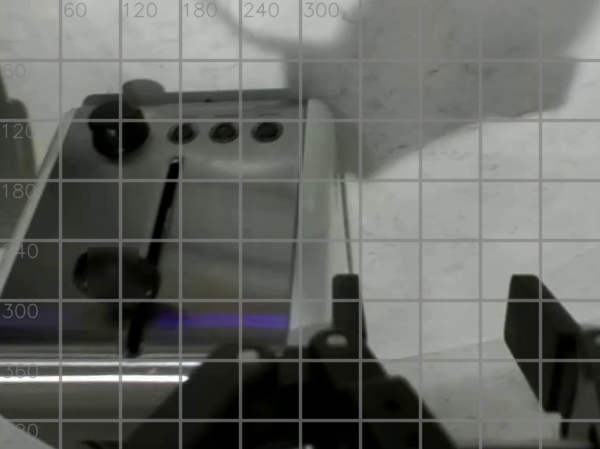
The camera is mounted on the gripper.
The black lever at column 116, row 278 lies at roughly 8.8 in from the camera.
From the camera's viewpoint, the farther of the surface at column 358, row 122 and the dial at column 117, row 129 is the surface at column 358, row 122.
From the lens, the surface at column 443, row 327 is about 22.4 in away.
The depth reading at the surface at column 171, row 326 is 9.4 in.
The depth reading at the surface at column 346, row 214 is 17.1 in.
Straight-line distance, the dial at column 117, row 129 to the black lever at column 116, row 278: 3.9 in.
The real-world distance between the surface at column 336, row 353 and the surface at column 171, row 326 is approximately 5.3 in.
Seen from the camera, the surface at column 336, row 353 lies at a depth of 4.7 in.
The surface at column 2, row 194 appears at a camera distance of 17.5 in.
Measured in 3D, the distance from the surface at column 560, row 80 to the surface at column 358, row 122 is 4.6 in.
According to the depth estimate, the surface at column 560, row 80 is 12.7 in from the camera.
